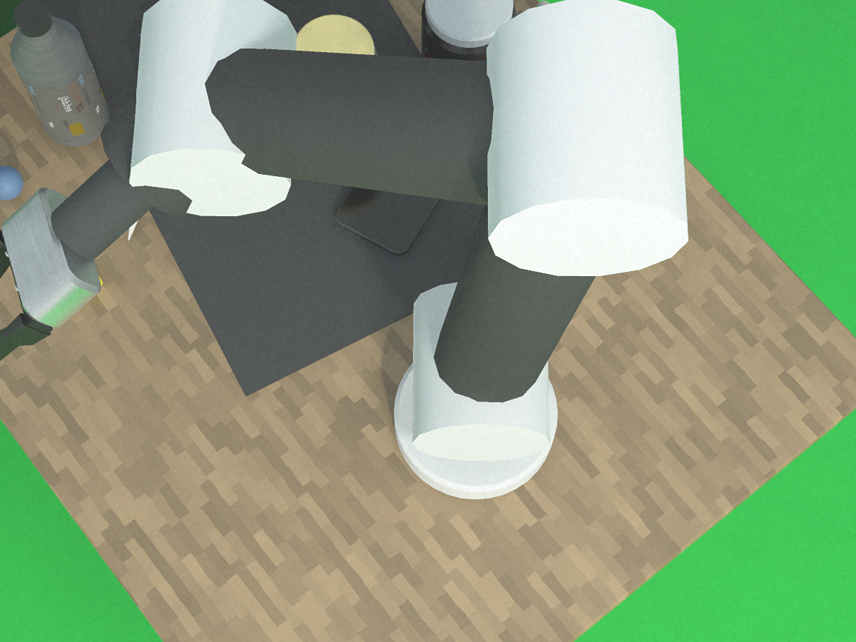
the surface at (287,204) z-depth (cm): 146
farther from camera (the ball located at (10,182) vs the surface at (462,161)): ball located at (10,182)
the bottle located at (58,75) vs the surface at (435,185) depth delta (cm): 45
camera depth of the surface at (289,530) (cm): 136
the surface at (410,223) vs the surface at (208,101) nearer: surface at (208,101)
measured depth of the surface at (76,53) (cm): 136
